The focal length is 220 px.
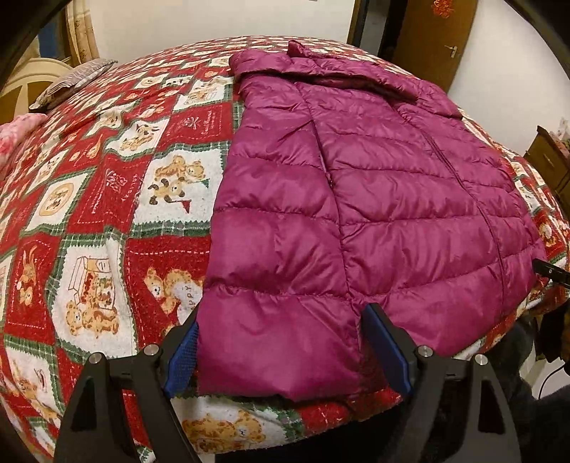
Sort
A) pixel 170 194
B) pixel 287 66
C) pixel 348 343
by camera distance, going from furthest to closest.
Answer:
pixel 287 66 → pixel 170 194 → pixel 348 343

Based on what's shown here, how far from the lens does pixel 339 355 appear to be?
0.075 meters

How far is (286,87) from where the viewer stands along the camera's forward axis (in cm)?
17.4

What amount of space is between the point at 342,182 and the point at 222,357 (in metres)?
0.105

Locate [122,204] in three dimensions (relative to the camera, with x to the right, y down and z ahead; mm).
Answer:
(-103, -25, 107)

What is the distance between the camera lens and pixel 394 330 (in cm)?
7.3

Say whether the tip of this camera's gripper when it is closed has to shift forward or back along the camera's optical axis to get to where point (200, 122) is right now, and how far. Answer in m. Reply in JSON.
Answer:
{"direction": "forward", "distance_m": 0.030}

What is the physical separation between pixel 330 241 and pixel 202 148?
11.3 cm

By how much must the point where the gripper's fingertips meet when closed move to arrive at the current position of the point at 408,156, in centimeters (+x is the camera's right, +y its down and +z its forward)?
(9.1, -10.0, 0.6)

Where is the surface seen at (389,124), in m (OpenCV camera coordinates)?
(0.095, -0.111, 0.164)

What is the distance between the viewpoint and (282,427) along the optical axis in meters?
0.072

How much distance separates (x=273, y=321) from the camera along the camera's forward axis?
0.077 metres

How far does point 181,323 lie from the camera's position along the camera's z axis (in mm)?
85

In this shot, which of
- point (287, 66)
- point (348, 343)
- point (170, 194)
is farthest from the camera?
point (287, 66)

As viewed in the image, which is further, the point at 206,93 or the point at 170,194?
the point at 206,93

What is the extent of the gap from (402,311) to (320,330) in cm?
4.2

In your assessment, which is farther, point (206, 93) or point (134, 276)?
point (206, 93)

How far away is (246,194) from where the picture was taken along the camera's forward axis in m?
0.099

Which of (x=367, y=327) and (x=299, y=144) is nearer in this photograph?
(x=367, y=327)

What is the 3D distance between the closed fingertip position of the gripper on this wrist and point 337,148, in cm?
10.3

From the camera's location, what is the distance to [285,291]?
0.283ft

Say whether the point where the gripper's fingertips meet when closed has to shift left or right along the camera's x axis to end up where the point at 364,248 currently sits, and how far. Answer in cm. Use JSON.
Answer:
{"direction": "right", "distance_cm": 3.7}

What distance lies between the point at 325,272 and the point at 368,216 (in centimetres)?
4.2

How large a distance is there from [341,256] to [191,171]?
10.5 centimetres

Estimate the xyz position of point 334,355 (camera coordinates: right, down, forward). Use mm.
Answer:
(18, 42, 75)

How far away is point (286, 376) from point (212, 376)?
28 mm

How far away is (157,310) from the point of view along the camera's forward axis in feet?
0.268
